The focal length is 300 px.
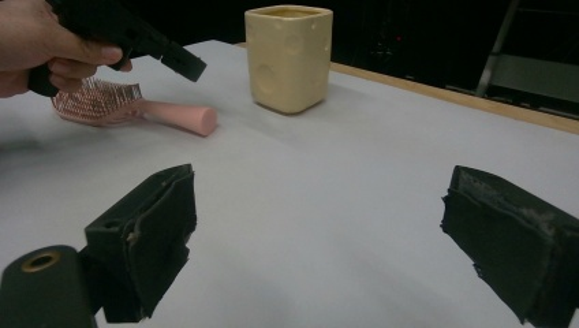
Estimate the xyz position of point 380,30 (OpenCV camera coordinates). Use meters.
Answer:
(0.561, -0.816, 1.818)

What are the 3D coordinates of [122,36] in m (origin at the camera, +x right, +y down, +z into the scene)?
(-0.141, -0.108, 0.249)

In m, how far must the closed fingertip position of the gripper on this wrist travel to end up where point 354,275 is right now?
0.101

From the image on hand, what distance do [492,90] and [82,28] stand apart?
1736 mm

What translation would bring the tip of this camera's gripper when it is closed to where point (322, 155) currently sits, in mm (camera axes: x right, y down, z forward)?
(25, -15, 181)

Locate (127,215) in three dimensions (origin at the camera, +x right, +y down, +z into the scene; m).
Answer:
(-0.035, 0.011, 0.063)

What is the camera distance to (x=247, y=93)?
0.422 m

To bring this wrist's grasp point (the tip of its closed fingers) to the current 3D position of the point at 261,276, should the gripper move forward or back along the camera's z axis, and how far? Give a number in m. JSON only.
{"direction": "forward", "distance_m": 0.071}

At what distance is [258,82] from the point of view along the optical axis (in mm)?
361

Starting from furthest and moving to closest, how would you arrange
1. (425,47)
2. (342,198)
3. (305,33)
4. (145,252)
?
(425,47) > (305,33) > (342,198) > (145,252)

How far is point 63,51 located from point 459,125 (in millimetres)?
400

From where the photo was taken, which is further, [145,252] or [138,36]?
[138,36]

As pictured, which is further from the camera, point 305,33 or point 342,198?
point 305,33

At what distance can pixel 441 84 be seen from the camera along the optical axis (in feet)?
5.478

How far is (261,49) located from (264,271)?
24.3 cm

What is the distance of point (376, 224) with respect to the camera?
8.59 inches

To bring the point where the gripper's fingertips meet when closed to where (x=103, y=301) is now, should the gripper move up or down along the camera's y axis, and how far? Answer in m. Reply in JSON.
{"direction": "down", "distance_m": 0.023}

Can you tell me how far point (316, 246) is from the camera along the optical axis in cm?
20.3

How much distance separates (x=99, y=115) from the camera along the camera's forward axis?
344 millimetres

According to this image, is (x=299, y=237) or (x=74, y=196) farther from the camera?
(x=74, y=196)

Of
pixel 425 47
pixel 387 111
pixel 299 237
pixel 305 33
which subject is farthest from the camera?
pixel 425 47

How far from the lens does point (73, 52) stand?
24.7cm

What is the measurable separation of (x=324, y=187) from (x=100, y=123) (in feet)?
0.902

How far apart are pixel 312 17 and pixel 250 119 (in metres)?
0.131

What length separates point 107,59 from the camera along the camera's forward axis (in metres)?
0.261

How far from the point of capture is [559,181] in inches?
10.16

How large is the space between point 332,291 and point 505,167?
21.5 centimetres
